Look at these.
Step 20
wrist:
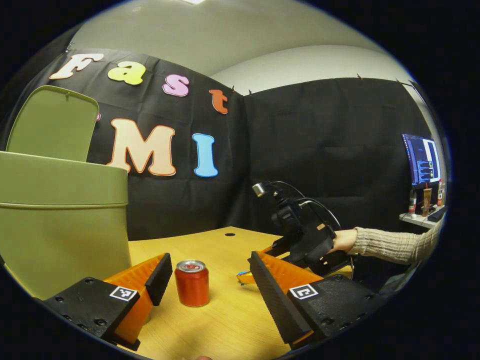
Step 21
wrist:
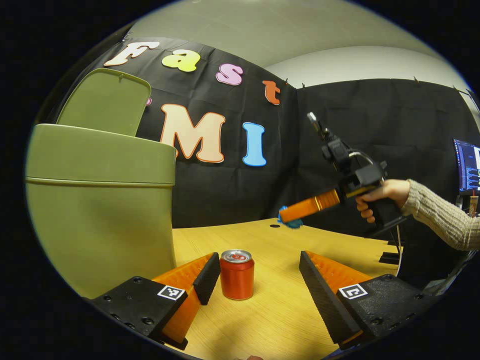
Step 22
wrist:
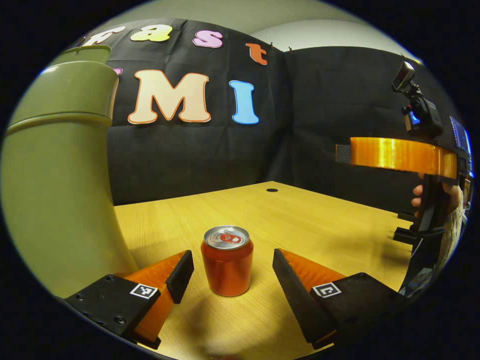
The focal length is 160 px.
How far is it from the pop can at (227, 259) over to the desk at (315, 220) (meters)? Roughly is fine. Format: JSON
{"answer_m": 0.38}

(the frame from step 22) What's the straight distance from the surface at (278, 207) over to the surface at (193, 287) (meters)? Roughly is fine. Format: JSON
{"answer_m": 0.42}

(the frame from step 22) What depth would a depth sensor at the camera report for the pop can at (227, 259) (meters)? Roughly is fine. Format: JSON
{"answer_m": 0.12}

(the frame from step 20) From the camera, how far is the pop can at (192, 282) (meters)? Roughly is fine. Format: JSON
{"answer_m": 0.17}

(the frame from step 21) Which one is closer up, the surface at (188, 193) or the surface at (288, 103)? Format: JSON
{"answer": "surface at (188, 193)"}

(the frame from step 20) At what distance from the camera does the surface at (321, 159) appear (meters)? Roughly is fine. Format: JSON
{"answer_m": 0.94}

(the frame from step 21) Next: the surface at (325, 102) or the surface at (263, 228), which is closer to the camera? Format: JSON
{"answer": "surface at (263, 228)"}

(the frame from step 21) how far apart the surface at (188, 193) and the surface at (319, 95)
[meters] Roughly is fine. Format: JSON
{"answer_m": 1.29}

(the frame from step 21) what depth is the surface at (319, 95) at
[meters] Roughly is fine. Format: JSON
{"answer_m": 1.04}

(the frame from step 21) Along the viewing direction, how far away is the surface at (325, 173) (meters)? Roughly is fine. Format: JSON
{"answer_m": 0.96}

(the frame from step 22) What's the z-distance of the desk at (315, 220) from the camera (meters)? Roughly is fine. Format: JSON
{"answer_m": 0.42}

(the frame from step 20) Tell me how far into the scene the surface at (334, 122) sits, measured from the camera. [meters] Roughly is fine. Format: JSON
{"answer_m": 0.89}

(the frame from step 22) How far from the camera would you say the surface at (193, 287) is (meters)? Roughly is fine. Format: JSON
{"answer_m": 0.17}

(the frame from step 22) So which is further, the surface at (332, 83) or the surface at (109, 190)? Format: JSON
{"answer": "surface at (332, 83)"}

